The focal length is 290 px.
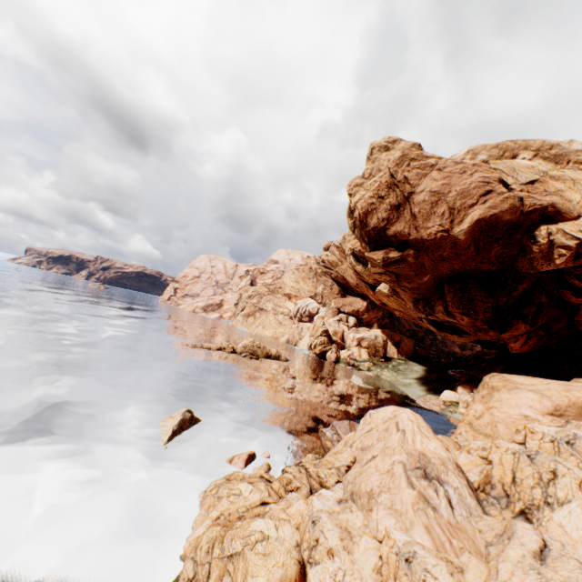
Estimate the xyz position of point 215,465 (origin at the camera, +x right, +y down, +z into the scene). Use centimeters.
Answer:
(-384, 881, 1473)

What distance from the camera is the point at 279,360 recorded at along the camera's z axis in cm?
4931

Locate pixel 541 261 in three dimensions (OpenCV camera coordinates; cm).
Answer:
(2742, -323, 3184)

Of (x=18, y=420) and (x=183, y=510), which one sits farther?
(x=18, y=420)

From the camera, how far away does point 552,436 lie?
830 cm

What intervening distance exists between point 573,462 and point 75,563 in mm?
13950

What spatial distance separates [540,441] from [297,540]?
7415 mm

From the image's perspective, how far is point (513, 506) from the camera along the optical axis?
7305 millimetres

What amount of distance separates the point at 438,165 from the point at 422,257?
37.7 feet

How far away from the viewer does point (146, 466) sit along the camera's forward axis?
43.8ft

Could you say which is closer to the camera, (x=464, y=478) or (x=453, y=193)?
(x=464, y=478)

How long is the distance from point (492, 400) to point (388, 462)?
17.3ft

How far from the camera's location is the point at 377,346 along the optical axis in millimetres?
66500

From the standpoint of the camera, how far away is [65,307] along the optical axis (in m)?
52.7

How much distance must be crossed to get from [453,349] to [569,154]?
170ft

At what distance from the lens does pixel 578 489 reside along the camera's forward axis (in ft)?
23.1

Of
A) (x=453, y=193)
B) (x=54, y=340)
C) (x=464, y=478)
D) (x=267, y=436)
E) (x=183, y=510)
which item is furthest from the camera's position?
(x=453, y=193)

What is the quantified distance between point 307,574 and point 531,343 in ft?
151

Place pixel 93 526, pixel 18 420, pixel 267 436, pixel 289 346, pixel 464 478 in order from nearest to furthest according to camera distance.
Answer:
pixel 464 478, pixel 93 526, pixel 18 420, pixel 267 436, pixel 289 346

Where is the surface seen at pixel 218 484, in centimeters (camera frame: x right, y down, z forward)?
(-265, 709, 1068)

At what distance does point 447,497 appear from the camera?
23.6 ft

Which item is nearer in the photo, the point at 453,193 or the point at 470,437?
the point at 470,437

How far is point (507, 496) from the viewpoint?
25.0 feet
